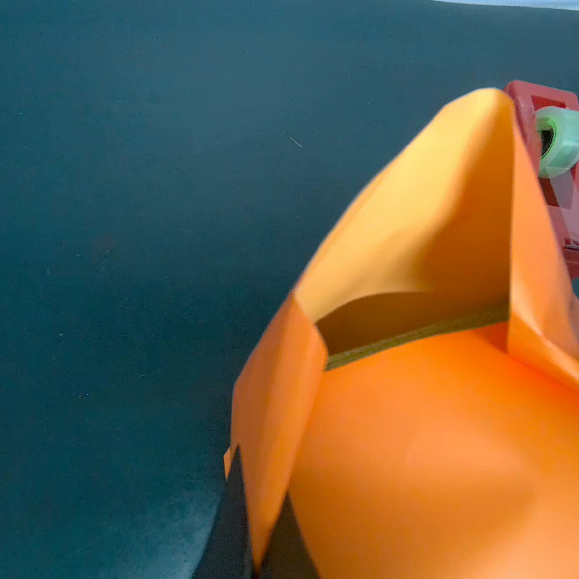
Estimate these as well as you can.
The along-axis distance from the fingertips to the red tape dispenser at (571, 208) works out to 17 cm.
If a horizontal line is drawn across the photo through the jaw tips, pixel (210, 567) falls below it.
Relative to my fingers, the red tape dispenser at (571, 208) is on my right.
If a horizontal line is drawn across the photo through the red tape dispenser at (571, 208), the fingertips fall below it.
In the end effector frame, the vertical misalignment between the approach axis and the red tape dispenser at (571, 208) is 2 cm up.
